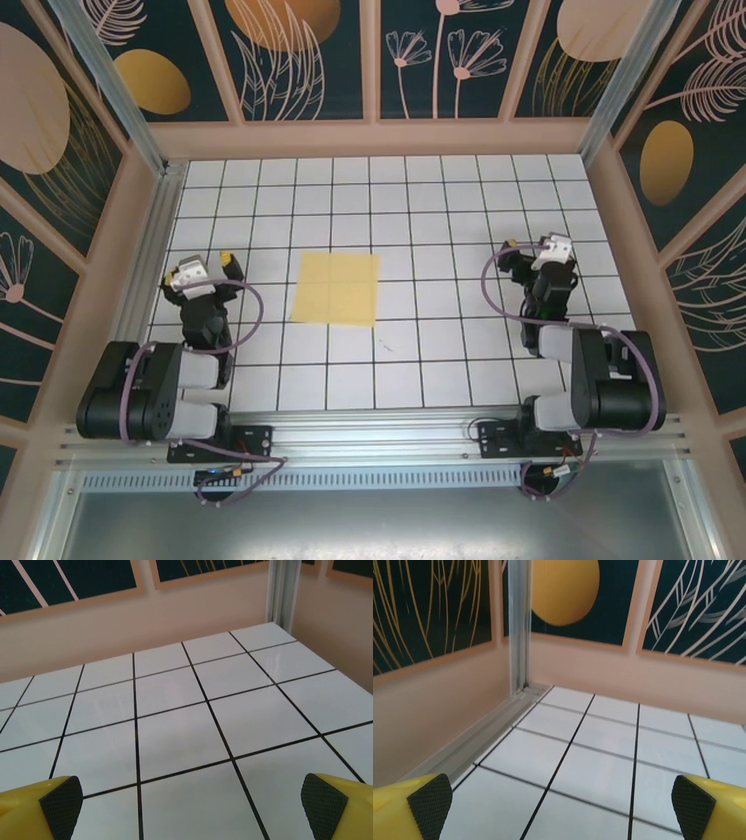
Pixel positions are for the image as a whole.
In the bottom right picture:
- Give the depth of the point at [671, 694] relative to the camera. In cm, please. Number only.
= 49.6
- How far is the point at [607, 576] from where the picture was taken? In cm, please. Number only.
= 44.6
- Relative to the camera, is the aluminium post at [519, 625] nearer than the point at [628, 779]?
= No.
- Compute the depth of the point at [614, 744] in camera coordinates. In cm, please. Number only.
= 37.1
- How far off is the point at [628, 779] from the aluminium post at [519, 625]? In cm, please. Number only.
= 39.2
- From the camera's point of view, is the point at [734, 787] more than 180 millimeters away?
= No.
